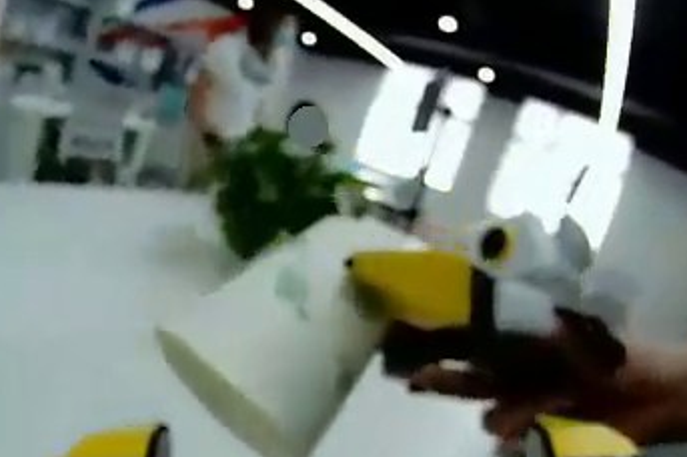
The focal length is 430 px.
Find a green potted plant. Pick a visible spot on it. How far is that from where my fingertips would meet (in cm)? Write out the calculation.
Where the fingertips would meet: pixel (328, 410), depth ≈ 12.4 cm
Green potted plant: pixel (275, 189), depth ≈ 76.9 cm
Forward = object depth − fingertip depth = 76.9 − 12.4 = 64.5 cm
Right of the fingertips ≈ -10.9 cm
Down from the fingertips ≈ -15.3 cm
Distance = √(forward² + right² + down²) = √(64.5² + (-10.9)² + (-15.3)²) = 67.2 cm
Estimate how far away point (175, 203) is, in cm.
124.4
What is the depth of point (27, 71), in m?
3.453
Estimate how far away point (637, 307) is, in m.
4.089
